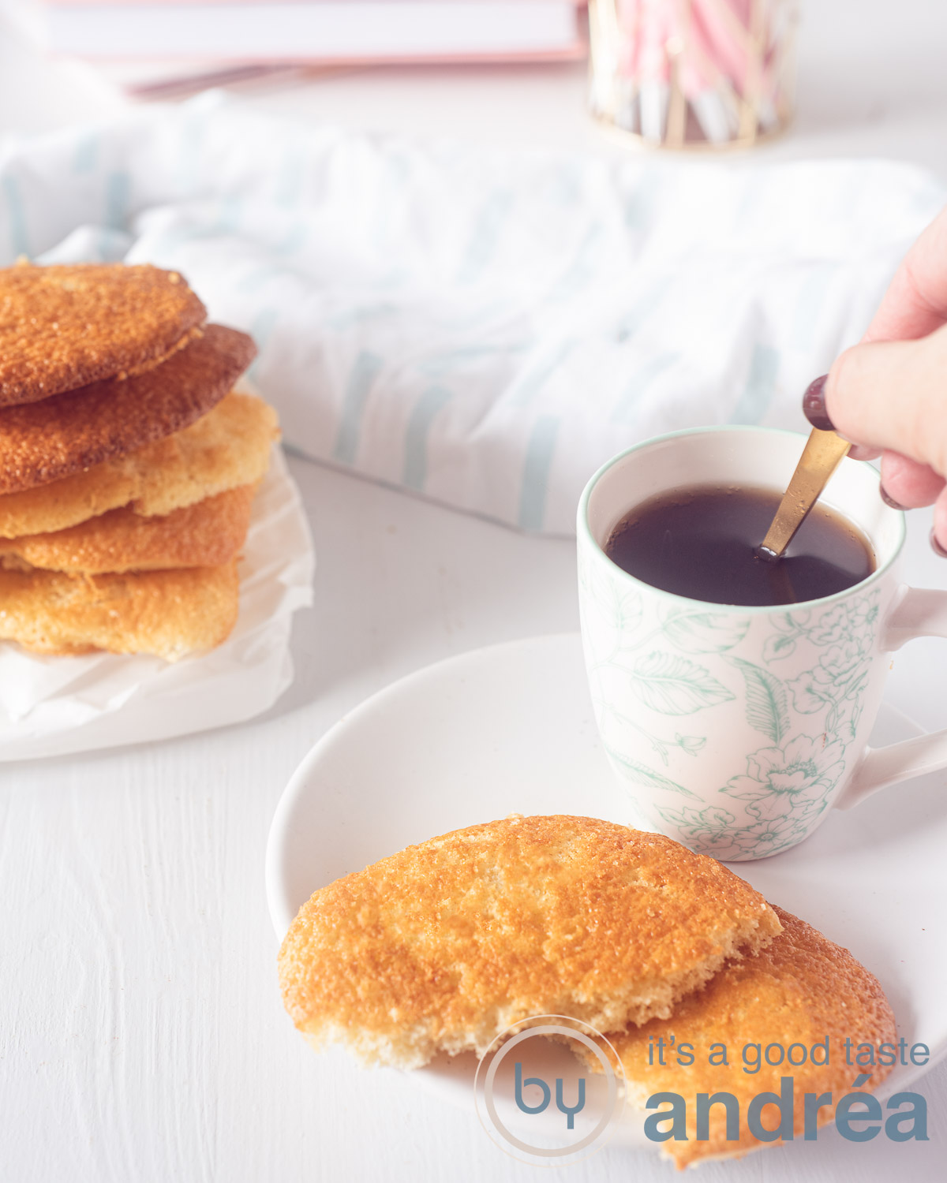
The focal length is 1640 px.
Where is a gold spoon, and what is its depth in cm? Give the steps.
Location: (804, 487)
Edges: (769, 558), (823, 378)
Span in pixels = √((823 - 769)² + (558 - 378)²) = 188 px
Physical span ≈ 4.7 cm
Distance from the camera = focal length × physical span / span in pixels = 1640 × 4.7 / 188 = 41.0 cm
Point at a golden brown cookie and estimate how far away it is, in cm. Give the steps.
Location: (510, 937)
Edges: (279, 976), (762, 898)
Span in pixels = √((762 - 279)² + (976 - 898)²) = 489 px
Physical span ≈ 10.9 cm
Distance from the camera = focal length × physical span / span in pixels = 1640 × 10.9 / 489 = 36.6 cm
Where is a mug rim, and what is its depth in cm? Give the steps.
Location: (712, 603)
Edges: (586, 487), (885, 575)
Span in pixels = √((885 - 586)² + (575 - 487)²) = 312 px
Physical span ≈ 7.2 cm
Distance from the camera = focal length × physical span / span in pixels = 1640 × 7.2 / 312 = 37.8 cm
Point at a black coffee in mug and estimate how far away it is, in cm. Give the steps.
Location: (728, 544)
Edges: (612, 535), (873, 561)
Span in pixels = √((873 - 612)² + (561 - 535)²) = 262 px
Physical span ≈ 6.6 cm
Distance from the camera = focal length × physical span / span in pixels = 1640 × 6.6 / 262 = 41.3 cm
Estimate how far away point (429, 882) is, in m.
0.382
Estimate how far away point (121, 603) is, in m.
0.493
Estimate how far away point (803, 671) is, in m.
0.383
